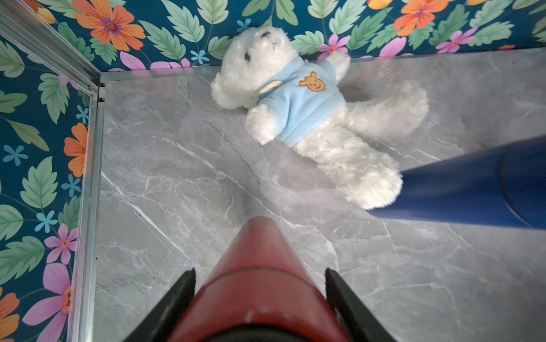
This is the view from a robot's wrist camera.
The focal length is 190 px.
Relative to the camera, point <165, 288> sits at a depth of 0.296 meters.
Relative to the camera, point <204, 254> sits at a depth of 0.306 meters.
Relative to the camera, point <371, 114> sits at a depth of 0.267 meters.
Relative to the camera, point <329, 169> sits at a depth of 0.250 meters.
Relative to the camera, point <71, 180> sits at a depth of 0.344 meters.
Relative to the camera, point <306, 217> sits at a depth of 0.321 meters.
